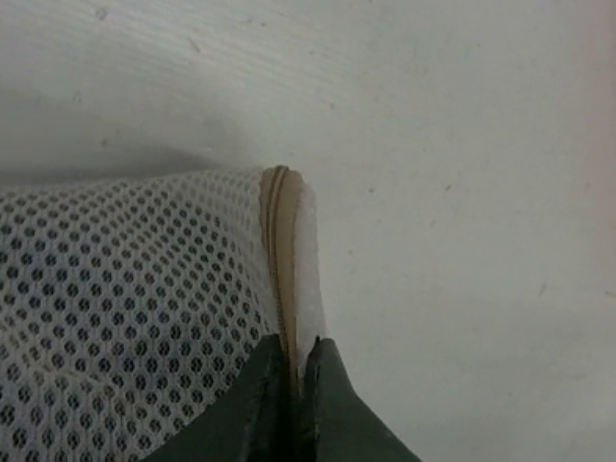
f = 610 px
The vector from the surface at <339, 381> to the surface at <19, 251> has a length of 4.9 inches.
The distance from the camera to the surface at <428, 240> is 12.0 inches.
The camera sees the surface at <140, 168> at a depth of 9.3 inches.
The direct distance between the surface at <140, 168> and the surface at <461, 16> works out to 6.3 inches.
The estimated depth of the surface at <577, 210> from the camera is 13.6 inches.
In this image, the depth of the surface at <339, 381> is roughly 4.4 inches.
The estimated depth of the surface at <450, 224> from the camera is 12.2 inches.
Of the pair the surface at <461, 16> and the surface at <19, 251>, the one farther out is the surface at <461, 16>.
